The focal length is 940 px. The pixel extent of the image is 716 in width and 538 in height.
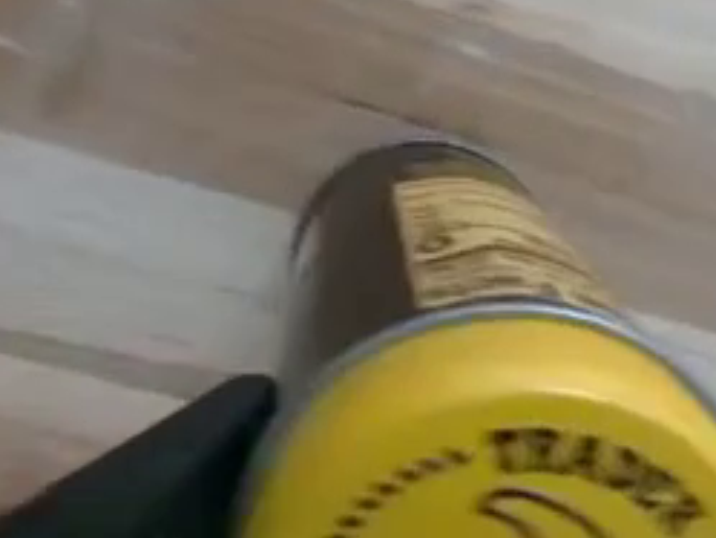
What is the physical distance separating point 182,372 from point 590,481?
12.6 cm

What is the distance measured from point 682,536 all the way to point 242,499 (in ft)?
0.124

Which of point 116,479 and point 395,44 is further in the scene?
point 395,44

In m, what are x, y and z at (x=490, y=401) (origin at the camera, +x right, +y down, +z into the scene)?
(0.011, 0.010, 0.073)

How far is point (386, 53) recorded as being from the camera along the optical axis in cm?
16.9

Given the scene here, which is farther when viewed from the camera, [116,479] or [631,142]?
[631,142]

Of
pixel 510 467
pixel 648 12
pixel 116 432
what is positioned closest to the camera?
pixel 510 467

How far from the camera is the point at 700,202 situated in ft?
0.582

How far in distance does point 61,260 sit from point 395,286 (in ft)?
0.341

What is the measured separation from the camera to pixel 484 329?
0.080m

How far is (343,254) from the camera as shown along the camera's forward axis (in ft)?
0.402

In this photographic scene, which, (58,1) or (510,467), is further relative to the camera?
(58,1)

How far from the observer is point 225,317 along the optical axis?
185 mm

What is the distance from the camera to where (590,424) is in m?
0.073

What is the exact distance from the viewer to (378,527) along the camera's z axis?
0.247 feet

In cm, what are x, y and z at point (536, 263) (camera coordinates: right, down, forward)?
(2.0, -0.1, 10.0)

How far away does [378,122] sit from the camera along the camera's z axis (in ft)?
0.569

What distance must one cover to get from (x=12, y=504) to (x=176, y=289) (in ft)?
0.193

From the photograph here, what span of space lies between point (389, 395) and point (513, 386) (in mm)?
10

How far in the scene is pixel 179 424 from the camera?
91 millimetres

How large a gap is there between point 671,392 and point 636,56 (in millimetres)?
108

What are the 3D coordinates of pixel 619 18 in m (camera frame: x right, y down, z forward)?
(0.048, -0.046, 0.167)

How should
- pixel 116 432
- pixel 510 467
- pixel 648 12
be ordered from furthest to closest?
pixel 116 432 → pixel 648 12 → pixel 510 467
